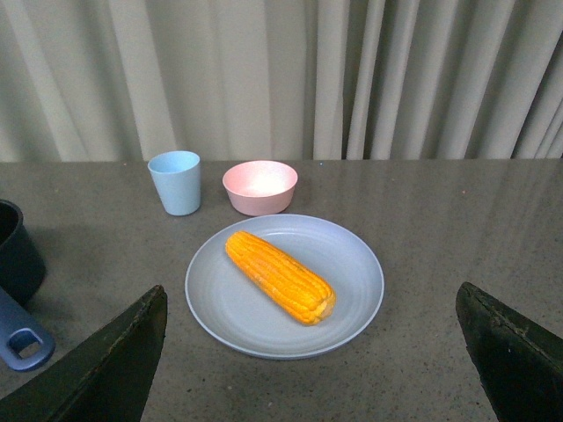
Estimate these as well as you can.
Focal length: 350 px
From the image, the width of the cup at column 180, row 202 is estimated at 6.6 cm.
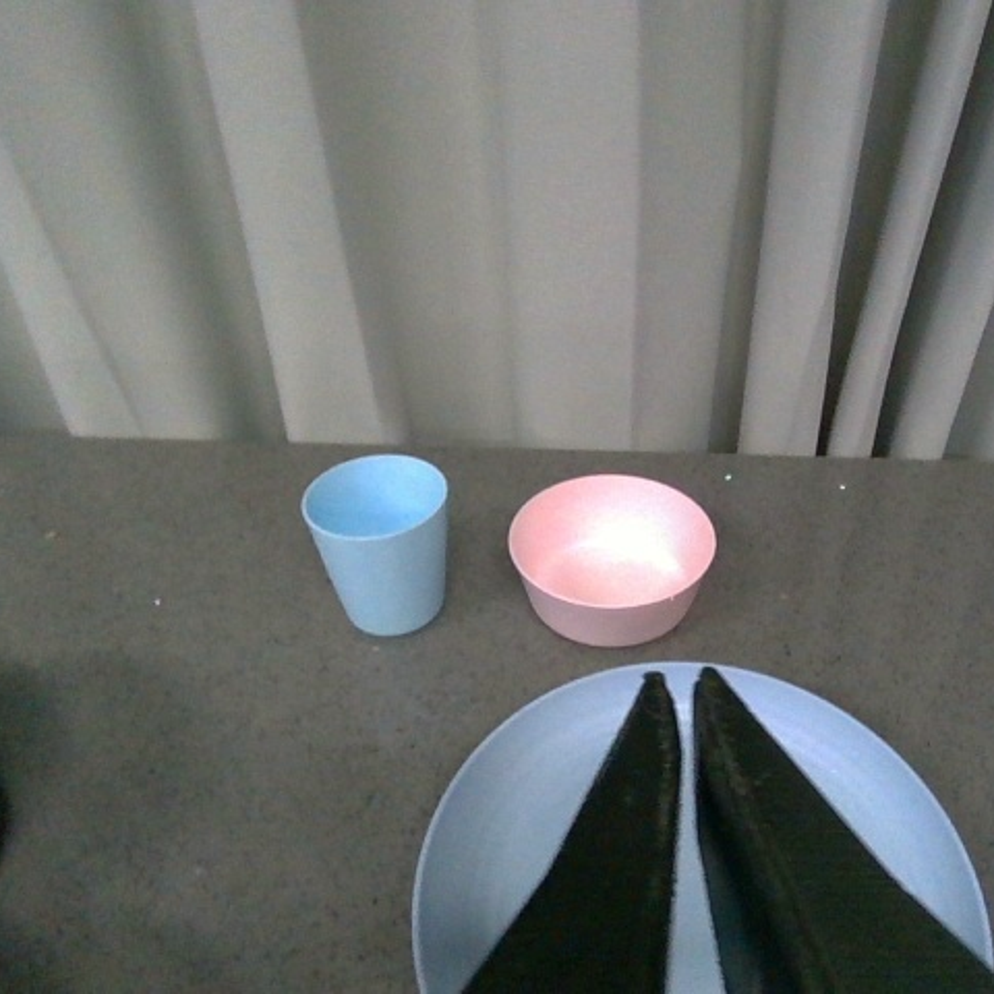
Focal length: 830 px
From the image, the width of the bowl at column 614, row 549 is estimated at 11.4 cm.
